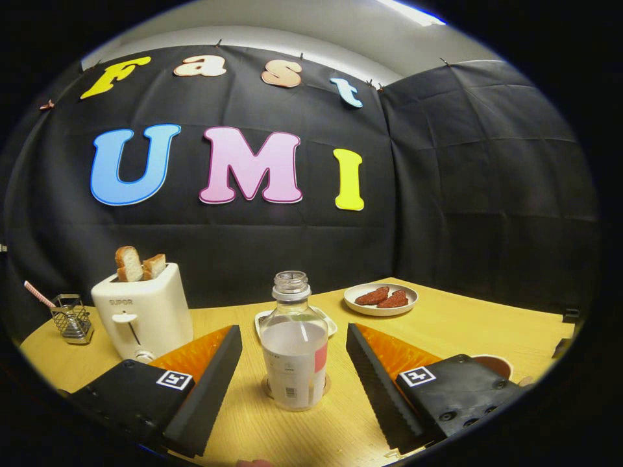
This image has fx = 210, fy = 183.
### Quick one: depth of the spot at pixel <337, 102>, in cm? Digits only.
87.2

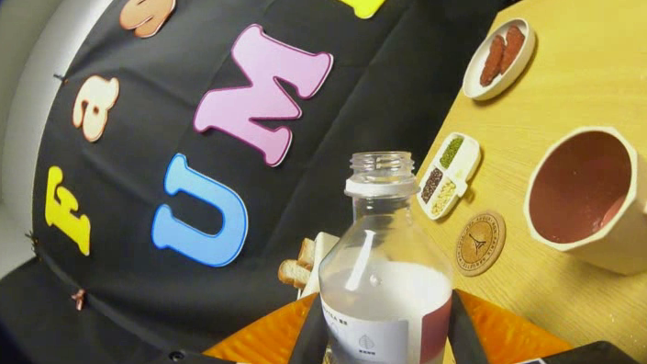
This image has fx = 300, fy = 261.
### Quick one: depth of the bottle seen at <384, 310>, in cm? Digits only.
10.3

